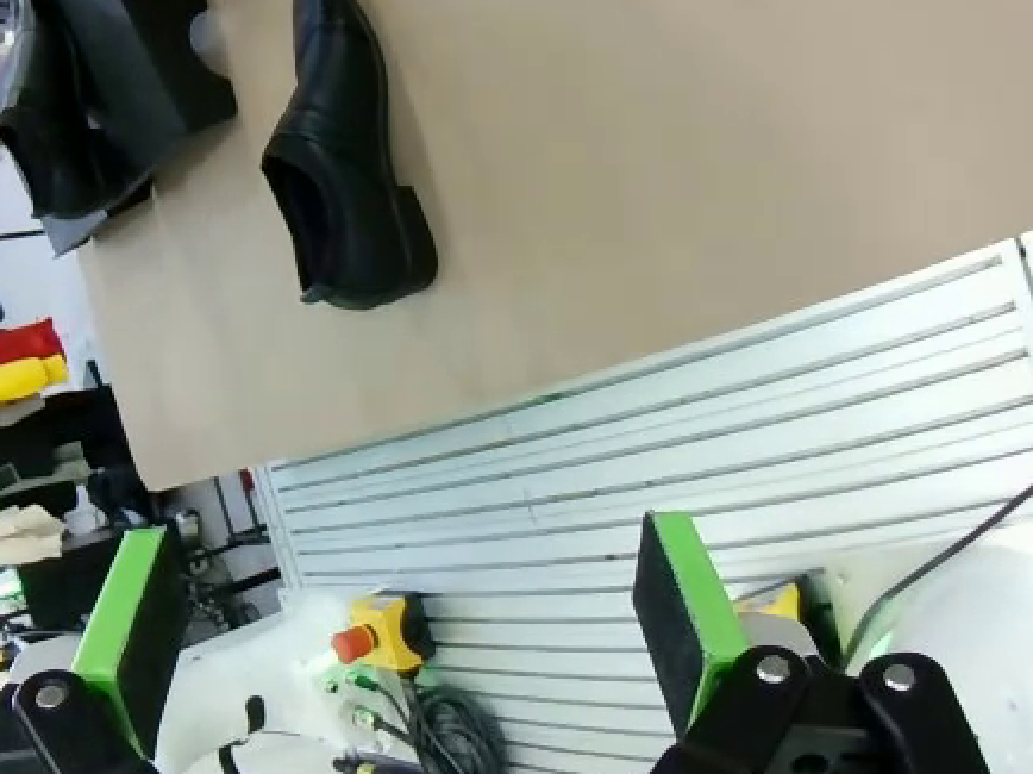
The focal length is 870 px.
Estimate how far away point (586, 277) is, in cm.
53.3
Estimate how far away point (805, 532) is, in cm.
57.4
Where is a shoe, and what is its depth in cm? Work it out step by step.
Location: (365, 253)
Opposite edges: (262, 159), (386, 124)
Apparent span = sqrt((386 - 262)^2 + (159 - 124)^2) = 129 px
Actual span: about 9.4 cm
Distance = focal length * actual span / apparent span = 870 * 9.4 / 129 = 63.4 cm
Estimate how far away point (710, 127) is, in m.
0.449
